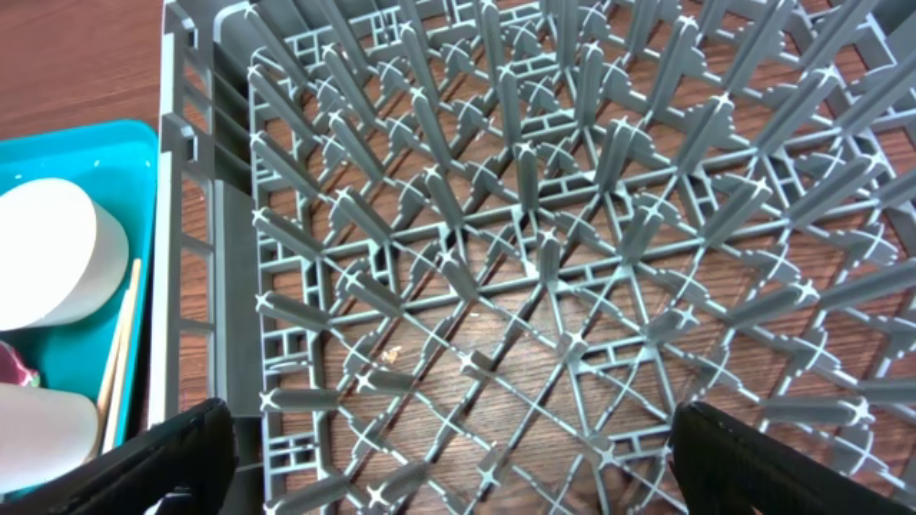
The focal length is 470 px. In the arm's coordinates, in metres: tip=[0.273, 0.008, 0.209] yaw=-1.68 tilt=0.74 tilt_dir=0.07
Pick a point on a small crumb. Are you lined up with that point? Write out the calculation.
Small crumb: pixel (390, 354)
Going straight down, the gripper lands at: (507, 407)
Offset right in the picture ≈ -0.080 m
Offset up in the picture ≈ 0.033 m
Picture right, in the arm's axes = (cos(yaw), sin(yaw)) = (cos(-1.68), sin(-1.68)) = (-0.109, -0.994)
Picture up, in the arm's axes = (-sin(yaw), cos(yaw)) = (0.994, -0.109)
Move = offset right · picture right + offset up · picture up = -0.080 · (-0.109, -0.994) + 0.033 · (0.994, -0.109) = (0.042, 0.076) m
New position = tip + move = (0.273, 0.008) + (0.042, 0.076) = (0.315, 0.084) m
Length of the move = √(0.042² + 0.076²) = 0.087 m
Lined up (within 0.02 m)? 0.087 ≥ 0.02, so no
